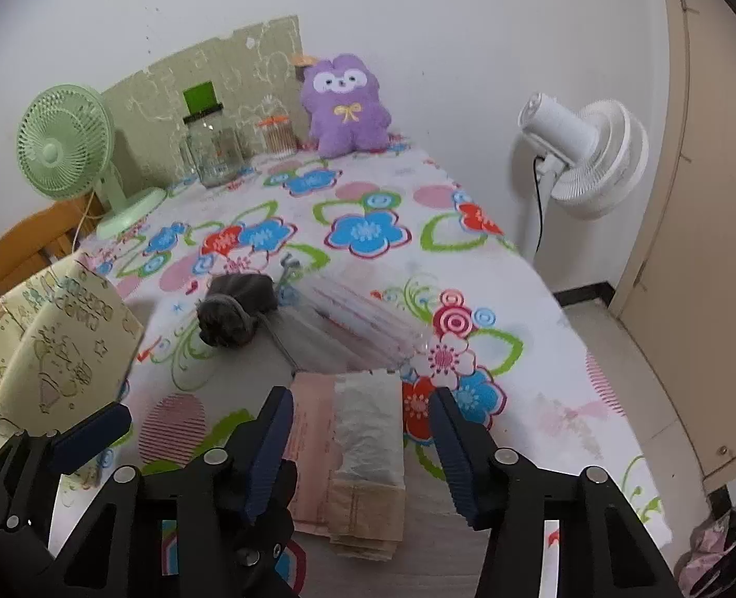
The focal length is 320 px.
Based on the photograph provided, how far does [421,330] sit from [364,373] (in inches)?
1.81

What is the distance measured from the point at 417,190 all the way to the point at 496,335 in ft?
0.74

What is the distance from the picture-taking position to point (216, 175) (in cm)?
47.1

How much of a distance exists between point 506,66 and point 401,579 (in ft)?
2.69

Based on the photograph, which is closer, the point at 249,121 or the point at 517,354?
the point at 517,354

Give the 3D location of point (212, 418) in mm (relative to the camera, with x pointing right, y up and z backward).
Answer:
(-98, -74, -174)

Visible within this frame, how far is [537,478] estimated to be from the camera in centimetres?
6.3

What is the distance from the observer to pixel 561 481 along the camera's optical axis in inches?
2.56

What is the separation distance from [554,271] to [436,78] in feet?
2.51

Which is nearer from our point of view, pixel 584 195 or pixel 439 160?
pixel 584 195

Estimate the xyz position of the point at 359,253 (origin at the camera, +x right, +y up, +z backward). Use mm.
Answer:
(-7, 40, -277)

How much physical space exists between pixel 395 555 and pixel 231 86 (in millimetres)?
712

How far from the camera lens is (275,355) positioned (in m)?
0.21

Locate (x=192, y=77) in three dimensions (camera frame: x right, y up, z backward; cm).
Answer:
(-34.0, 44.6, -44.9)

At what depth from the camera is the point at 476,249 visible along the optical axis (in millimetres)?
264

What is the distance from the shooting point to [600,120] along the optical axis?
1.463 ft

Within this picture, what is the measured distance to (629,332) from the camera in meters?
0.96

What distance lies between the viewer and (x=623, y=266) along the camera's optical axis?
97.7cm

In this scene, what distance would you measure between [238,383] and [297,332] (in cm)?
5.4

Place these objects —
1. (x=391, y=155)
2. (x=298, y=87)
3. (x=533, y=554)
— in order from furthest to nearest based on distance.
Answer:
(x=298, y=87)
(x=391, y=155)
(x=533, y=554)

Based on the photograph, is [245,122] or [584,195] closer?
[584,195]

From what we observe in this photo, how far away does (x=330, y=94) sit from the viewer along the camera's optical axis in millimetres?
449

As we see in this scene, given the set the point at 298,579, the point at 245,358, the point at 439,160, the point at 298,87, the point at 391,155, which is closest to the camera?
the point at 298,579
